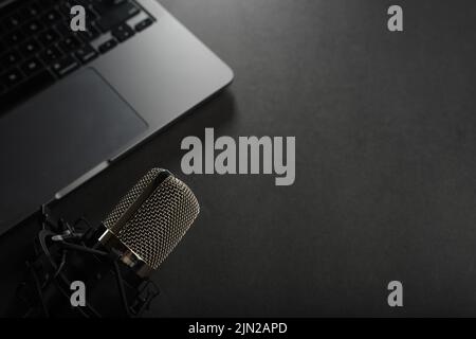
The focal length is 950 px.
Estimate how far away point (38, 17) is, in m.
0.821
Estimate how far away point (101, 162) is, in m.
0.787
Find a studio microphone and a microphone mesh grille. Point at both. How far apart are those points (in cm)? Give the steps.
Studio microphone: pixel (109, 251), depth ≈ 65.9 cm
Microphone mesh grille: pixel (161, 221), depth ≈ 64.9 cm
Difference in the image plane ≈ 4.2 cm
Depth difference = 65.9 - 64.9 = 1.0 cm
Straight-line distance = √(difference in the image plane² + depth difference²) = √(4.2² + 1.0²) = 4.3 cm
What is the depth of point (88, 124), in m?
0.803
